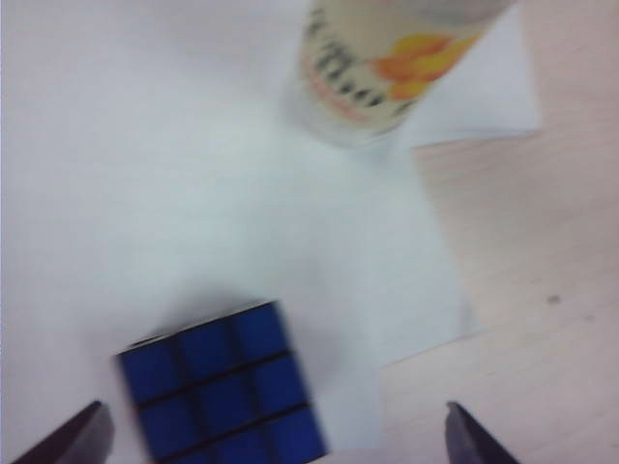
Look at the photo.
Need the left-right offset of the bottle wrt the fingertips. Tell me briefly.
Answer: Probably 2.7 centimeters to the right.
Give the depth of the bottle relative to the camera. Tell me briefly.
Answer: Estimated at 15.1 centimeters.
